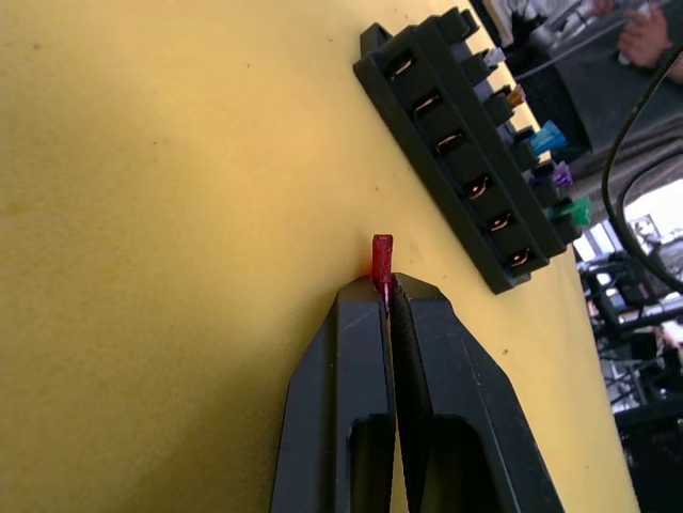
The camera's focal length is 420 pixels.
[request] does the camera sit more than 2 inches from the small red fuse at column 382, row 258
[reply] yes
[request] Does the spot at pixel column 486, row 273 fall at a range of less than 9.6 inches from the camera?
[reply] yes
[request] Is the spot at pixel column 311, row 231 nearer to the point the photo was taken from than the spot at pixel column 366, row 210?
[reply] yes
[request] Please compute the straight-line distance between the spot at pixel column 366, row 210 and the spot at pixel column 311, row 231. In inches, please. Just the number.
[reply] 1.0
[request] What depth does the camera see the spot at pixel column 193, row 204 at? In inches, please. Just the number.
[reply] 3.0
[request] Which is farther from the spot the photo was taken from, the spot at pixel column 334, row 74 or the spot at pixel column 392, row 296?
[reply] spot at pixel column 334, row 74
